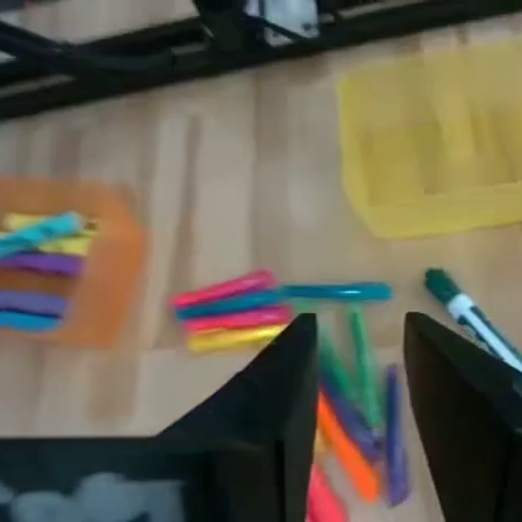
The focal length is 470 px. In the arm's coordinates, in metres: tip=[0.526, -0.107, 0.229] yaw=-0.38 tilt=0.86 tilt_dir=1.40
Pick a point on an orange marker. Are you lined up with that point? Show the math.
Orange marker: at (364, 479)
Spot straight below the gripper: (420, 442)
Error right in the picture ≈ -0.036 m
Error up in the picture ≈ -0.022 m
Picture right, in the arm's axes = (cos(yaw), sin(yaw)) = (cos(-0.38), sin(-0.38)) = (0.929, -0.371)
Picture up, in the arm's axes = (-sin(yaw), cos(yaw)) = (0.371, 0.929)
Move = error right × picture right + error up × picture up = -0.036 × (0.929, -0.371) + (-0.022) × (0.371, 0.929) = (-0.042, -0.007) m
Goal = tip + move = (0.526, -0.107) + (-0.042, -0.007) = (0.484, -0.114) m
Distance to move = √((-0.042)² + (-0.007)²) = 0.043 m
Lined up (within 0.02 m)? 0.043 ≥ 0.02, so no
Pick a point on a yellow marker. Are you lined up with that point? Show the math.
Yellow marker: at (71, 245)
Spot straight below the gripper: (420, 442)
Error right in the picture ≈ -0.281 m
Error up in the picture ≈ 0.160 m
Picture right, in the arm's axes = (cos(yaw), sin(yaw)) = (cos(-0.38), sin(-0.38)) = (0.929, -0.371)
Picture up, in the arm's axes = (-sin(yaw), cos(yaw)) = (0.371, 0.929)
Move = error right × picture right + error up × picture up = -0.281 × (0.929, -0.371) + 0.160 × (0.371, 0.929) = (-0.202, 0.253) m
Goal = tip + move = (0.526, -0.107) + (-0.202, 0.253) = (0.324, 0.146) m
Distance to move = √((-0.202)² + 0.253²) = 0.324 m
Lined up (within 0.02 m)? 0.324 ≥ 0.02, so no
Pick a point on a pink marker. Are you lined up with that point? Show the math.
Pink marker: at (258, 280)
Spot straight below the gripper: (420, 442)
Error right in the picture ≈ -0.114 m
Error up in the picture ≈ 0.120 m
Picture right, in the arm's axes = (cos(yaw), sin(yaw)) = (cos(-0.38), sin(-0.38)) = (0.929, -0.371)
Picture up, in the arm's axes = (-sin(yaw), cos(yaw)) = (0.371, 0.929)
Move = error right × picture right + error up × picture up = -0.114 × (0.929, -0.371) + 0.120 × (0.371, 0.929) = (-0.061, 0.154) m
Goal = tip + move = (0.526, -0.107) + (-0.061, 0.154) = (0.465, 0.047) m
Distance to move = √((-0.061)² + 0.154²) = 0.166 m
Lined up (within 0.02 m)? 0.166 ≥ 0.02, so no
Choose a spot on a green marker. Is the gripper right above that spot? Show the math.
Green marker: at (358, 326)
Spot straight below the gripper: (420, 442)
Error right in the picture ≈ -0.037 m
Error up in the picture ≈ 0.079 m
Picture right, in the arm's axes = (cos(yaw), sin(yaw)) = (cos(-0.38), sin(-0.38)) = (0.929, -0.371)
Picture up, in the arm's axes = (-sin(yaw), cos(yaw)) = (0.371, 0.929)
Move = error right × picture right + error up × picture up = -0.037 × (0.929, -0.371) + 0.079 × (0.371, 0.929) = (-0.005, 0.087) m
Goal = tip + move = (0.526, -0.107) + (-0.005, 0.087) = (0.521, -0.020) m
Distance to move = √((-0.005)² + 0.087²) = 0.087 m
Lined up (within 0.02 m)? 0.087 ≥ 0.02, so no
